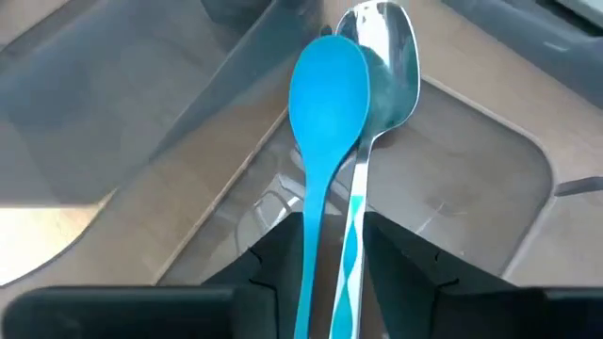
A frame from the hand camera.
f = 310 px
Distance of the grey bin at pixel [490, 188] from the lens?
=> ~13.4 centimeters
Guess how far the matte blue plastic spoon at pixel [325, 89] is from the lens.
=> ~13.1 centimeters
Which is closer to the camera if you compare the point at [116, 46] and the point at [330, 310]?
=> the point at [330, 310]
